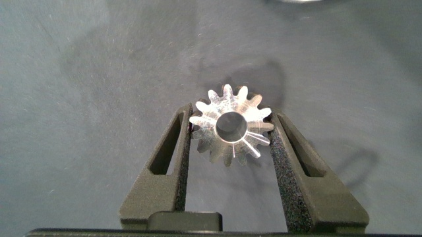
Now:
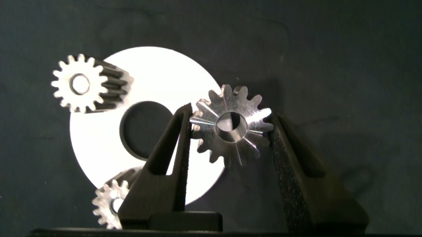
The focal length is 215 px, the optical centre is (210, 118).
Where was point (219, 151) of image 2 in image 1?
moved
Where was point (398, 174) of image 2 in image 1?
out of view
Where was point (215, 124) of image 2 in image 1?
moved
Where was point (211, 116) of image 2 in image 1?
moved
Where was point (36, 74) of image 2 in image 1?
out of view
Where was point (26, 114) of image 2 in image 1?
out of view
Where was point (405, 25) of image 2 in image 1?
out of view
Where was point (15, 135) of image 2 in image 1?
out of view
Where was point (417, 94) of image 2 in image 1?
out of view
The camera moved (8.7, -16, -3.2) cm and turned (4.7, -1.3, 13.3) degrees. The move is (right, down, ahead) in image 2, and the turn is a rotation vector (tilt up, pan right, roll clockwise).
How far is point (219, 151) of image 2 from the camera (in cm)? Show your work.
In image 1: it moved, so can't triangulate
Estimated depth ≈ 10.7 cm
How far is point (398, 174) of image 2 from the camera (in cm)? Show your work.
In image 1: out of view, so can't triangulate
Estimated depth ≈ 17.5 cm
